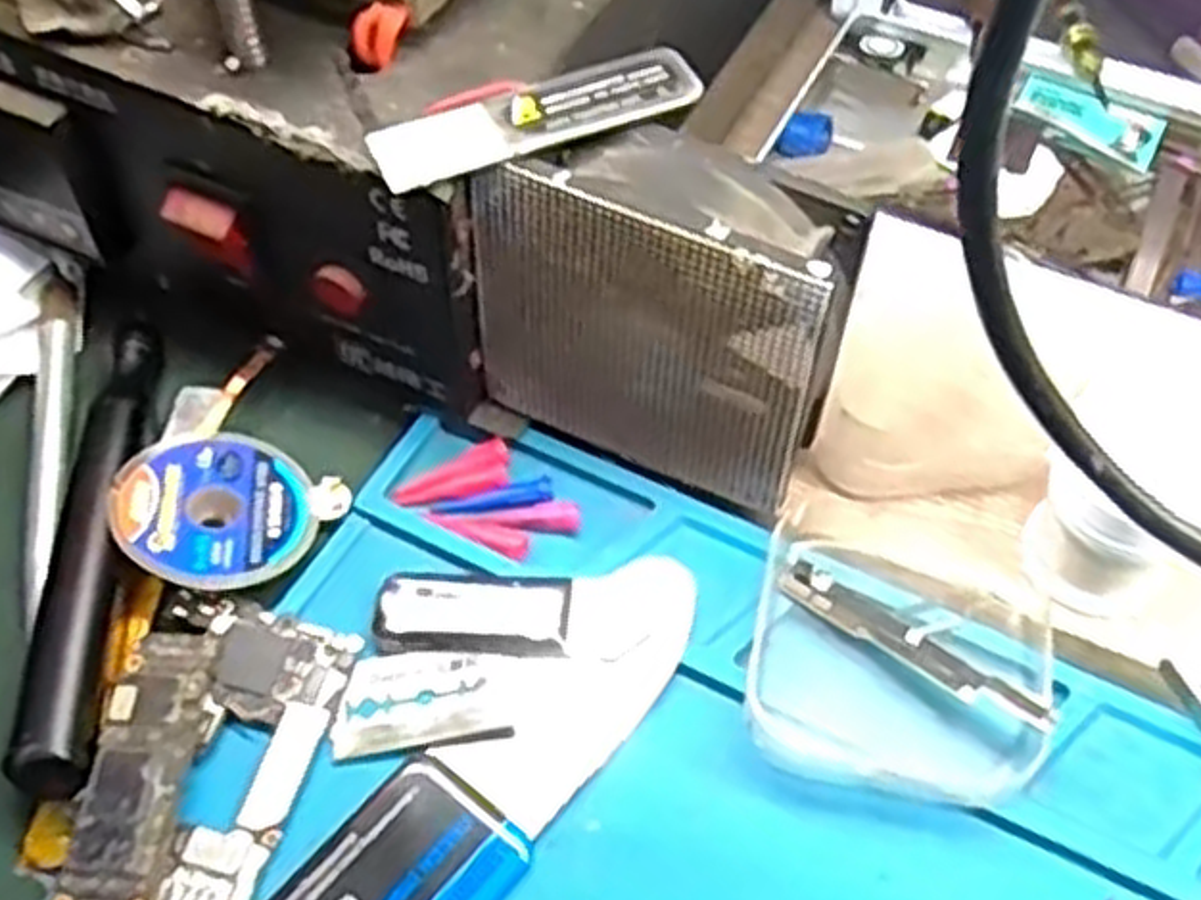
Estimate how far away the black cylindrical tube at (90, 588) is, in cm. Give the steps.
Endpoints: (142, 323), (38, 799)
True size ~ 11.3 cm
Size in pixels = sqrt((142 - 38)**2 + (799 - 323)**2) = 487 px
Focal length ~ 1260 px
Depth = focal length * true size / size in pixels = 1260 * 11.3 / 487 = 29.2 cm
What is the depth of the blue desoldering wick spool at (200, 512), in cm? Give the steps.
Endpoints: (108, 518), (318, 518)
True size ~ 5.0 cm
Size in pixels = 318 - 108 = 210 px
Depth = focal length * true size / size in pixels = 1260 * 5.0 / 210 = 30.0 cm
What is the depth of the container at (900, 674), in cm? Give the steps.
Endpoints: (749, 648), (1060, 713)
True size ~ 7.0 cm
Size in pixels = sqrt((1060 - 749)**2 + (713 - 648)**2) = 318 px
Depth = focal length * true size / size in pixels = 1260 * 7.0 / 318 = 27.7 cm
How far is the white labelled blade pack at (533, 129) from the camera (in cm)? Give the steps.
Endpoints: (375, 165), (694, 70)
True size ~ 6.9 cm
Size in pixels = sqrt((694 - 375)**2 + (165 - 70)**2) = 333 px
Depth = focal length * true size / size in pixels = 1260 * 6.9 / 333 = 26.1 cm
